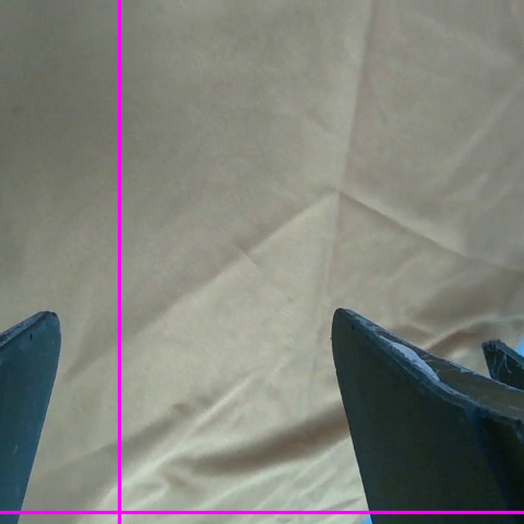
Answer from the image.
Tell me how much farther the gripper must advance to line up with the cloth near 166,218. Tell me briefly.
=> Approx. 51mm.
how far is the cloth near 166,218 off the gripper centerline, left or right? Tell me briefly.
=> Around 11mm left.
